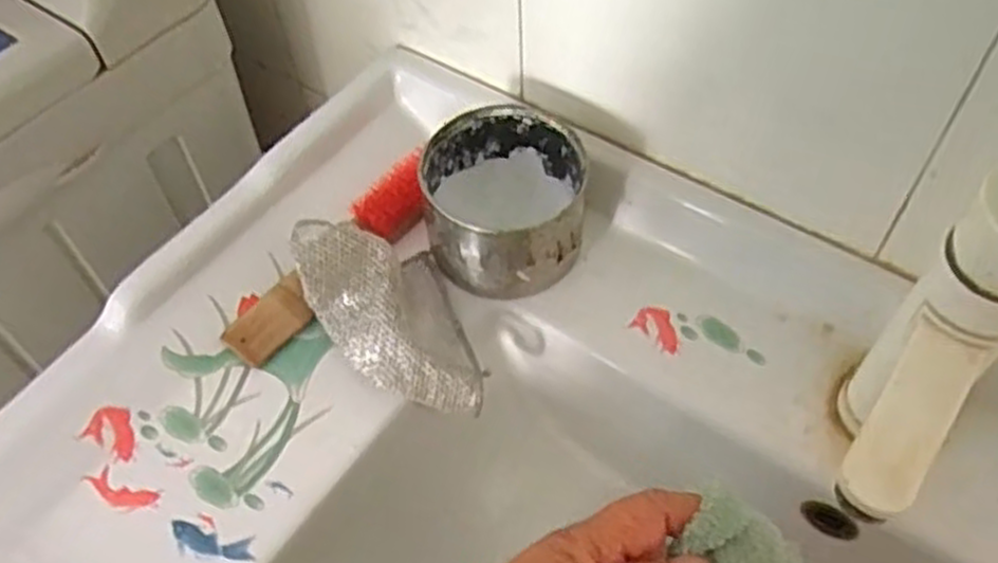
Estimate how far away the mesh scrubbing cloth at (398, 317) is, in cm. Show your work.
Edge pixels: (327, 221), (446, 412)
Real size ≈ 13.3 cm
Size in the image = √((446 - 327)² + (412 - 221)²) = 225 px
Focal length ≈ 810 px
Distance from the camera = focal length · real size / size in the image = 810 · 13.3 / 225 = 47.9 cm
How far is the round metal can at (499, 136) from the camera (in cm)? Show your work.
Edge pixels: (503, 104), (503, 300)
Real size ≈ 12.5 cm
Size in the image = 300 - 104 = 196 px
Distance from the camera = focal length · real size / size in the image = 810 · 12.5 / 196 = 51.7 cm
